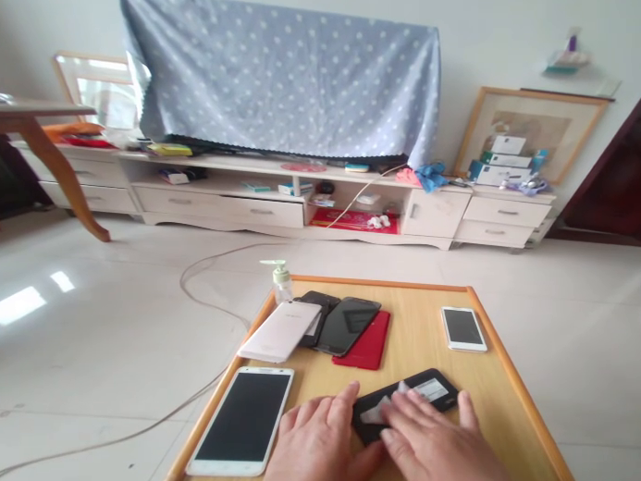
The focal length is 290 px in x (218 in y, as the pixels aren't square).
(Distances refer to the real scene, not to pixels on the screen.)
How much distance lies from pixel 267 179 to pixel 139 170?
0.655 m

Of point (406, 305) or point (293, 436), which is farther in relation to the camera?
point (406, 305)

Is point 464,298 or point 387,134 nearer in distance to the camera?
point 464,298

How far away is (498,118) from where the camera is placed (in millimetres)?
1647

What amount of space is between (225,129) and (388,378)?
72.05 inches

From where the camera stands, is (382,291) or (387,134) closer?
(382,291)

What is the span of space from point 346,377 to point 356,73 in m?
1.682

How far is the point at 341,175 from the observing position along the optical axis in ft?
5.588

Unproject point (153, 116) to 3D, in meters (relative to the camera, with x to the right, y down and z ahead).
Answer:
(-0.814, -0.812, 1.831)

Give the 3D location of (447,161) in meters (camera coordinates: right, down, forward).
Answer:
(0.816, -0.662, 1.865)

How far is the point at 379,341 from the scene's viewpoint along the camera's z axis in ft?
1.520

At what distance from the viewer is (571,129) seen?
1589 mm

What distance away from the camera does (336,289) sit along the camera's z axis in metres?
0.613

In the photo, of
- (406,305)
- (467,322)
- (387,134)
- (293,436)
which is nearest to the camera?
(293,436)

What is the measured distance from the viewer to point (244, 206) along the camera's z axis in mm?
1809

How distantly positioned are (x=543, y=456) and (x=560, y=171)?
7.162 feet

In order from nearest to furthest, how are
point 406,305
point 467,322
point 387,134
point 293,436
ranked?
point 293,436, point 467,322, point 406,305, point 387,134

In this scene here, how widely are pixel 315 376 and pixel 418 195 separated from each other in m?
1.399

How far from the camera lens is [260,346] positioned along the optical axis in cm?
44.6

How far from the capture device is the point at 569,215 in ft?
6.458

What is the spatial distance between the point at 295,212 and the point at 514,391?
156.8 cm

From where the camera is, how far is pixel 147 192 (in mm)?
2010

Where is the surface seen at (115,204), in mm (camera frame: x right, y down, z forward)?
(-1201, -260, 2116)
